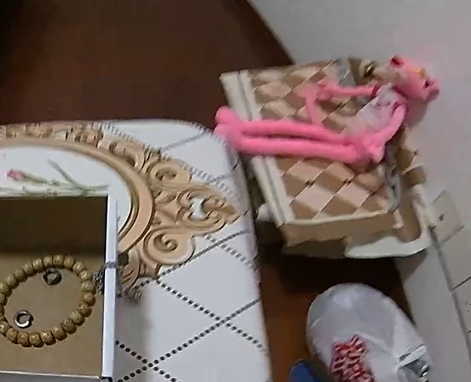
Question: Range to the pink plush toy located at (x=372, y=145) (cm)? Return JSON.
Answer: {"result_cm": 64.7}

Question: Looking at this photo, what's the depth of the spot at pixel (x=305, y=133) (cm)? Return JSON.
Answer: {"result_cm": 76.9}

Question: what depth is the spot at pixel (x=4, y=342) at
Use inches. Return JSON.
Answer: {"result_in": 8.4}

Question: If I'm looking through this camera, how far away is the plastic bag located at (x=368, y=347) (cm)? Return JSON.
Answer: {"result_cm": 57.6}

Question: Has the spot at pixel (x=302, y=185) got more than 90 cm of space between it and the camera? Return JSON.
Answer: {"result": false}

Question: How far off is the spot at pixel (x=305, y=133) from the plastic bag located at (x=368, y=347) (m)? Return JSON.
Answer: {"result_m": 0.425}

